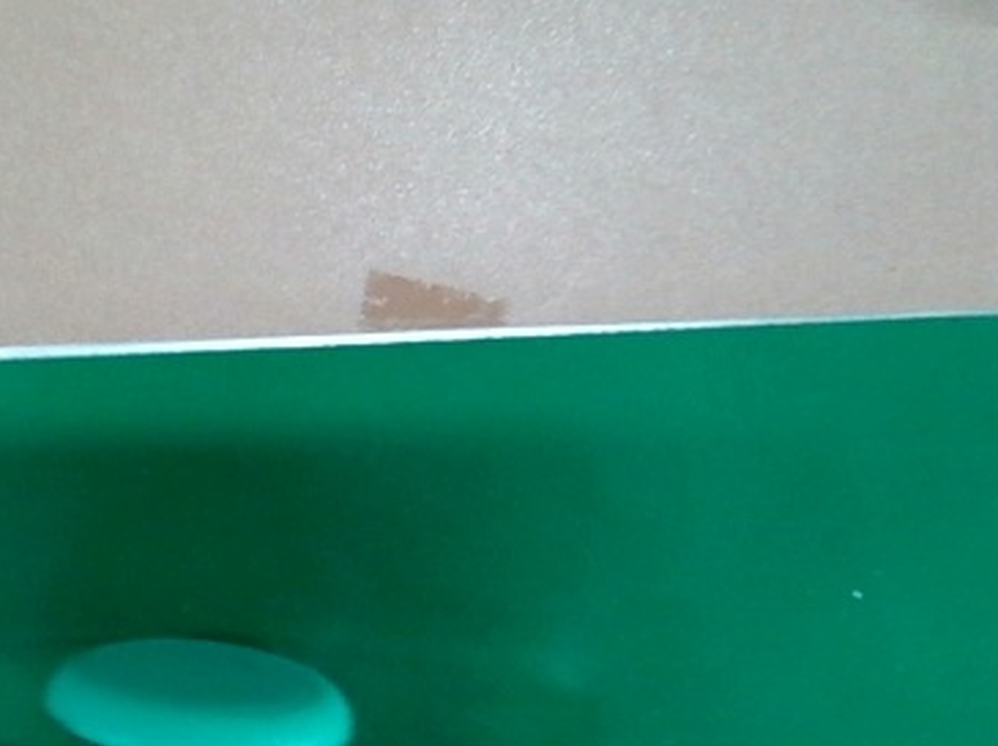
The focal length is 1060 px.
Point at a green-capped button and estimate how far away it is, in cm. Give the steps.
Pixel: (192, 720)
Opposite edges: (61, 722), (351, 722)
Span in pixels = 351 − 61 = 290 px
Physical span ≈ 3.9 cm
Depth = focal length × physical span ÷ span in pixels = 1060 × 3.9 ÷ 290 = 14.3 cm
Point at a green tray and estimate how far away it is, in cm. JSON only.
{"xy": [873, 583], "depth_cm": 15.1}
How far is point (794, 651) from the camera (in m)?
0.151
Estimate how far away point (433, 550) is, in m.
0.150
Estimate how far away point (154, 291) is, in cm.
21.8
